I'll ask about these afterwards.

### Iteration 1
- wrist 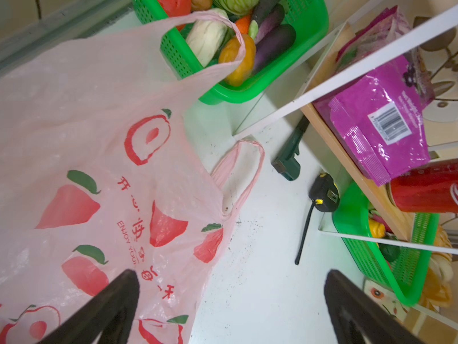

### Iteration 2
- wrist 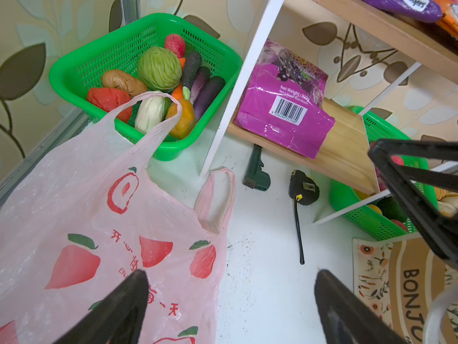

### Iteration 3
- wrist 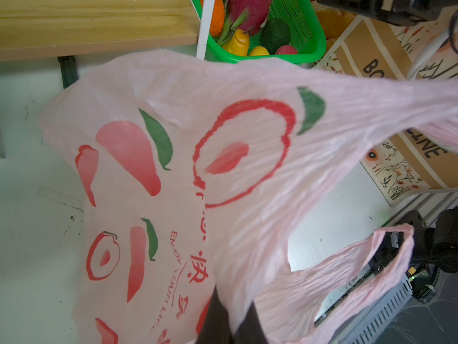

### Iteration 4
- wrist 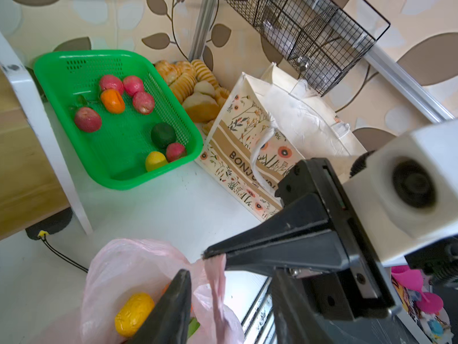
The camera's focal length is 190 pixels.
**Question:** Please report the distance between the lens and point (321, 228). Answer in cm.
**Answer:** Roughly 12.1 centimetres from the viewpoint.

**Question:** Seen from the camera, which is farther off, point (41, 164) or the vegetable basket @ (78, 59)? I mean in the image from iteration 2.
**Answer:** It would be the vegetable basket @ (78, 59).

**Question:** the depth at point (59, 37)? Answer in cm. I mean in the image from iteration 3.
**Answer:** Roughly 18.3 centimetres.

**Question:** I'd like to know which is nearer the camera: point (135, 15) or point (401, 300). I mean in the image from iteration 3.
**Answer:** That would be point (135, 15).

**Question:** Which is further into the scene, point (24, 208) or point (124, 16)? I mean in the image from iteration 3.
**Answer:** Point (24, 208) is farther.

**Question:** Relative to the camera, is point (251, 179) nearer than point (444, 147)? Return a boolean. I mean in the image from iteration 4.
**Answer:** false

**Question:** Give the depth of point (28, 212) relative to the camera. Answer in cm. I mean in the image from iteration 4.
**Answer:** It's about 25.7 centimetres away.

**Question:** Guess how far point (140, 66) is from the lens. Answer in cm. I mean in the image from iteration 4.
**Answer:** 57.8 centimetres.

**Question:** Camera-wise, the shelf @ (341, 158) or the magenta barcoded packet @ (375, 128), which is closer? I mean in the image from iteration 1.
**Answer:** Pretty sure it's the magenta barcoded packet.

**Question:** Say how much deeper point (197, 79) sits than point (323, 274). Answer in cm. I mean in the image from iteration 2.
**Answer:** I'd say 41.4 centimetres.

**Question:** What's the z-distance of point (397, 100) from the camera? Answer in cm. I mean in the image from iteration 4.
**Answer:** I'd estimate 47.7 centimetres.

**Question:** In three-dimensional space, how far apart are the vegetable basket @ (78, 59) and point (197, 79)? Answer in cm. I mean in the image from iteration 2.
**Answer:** The distance is about 24.6 centimetres.

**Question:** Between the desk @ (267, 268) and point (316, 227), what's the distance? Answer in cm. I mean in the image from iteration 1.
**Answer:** The distance is about 15.7 centimetres.

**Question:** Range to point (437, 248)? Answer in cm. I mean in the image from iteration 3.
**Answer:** Its depth is about 30.6 centimetres.

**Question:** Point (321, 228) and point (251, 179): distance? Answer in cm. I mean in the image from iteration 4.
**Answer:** 38.8 centimetres

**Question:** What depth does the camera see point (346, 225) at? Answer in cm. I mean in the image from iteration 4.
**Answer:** It's 12.2 centimetres away.

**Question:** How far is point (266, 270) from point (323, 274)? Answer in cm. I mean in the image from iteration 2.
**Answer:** My estimate is 31.0 centimetres.

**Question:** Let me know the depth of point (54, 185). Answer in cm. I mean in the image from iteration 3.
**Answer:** It's about 28.8 centimetres away.

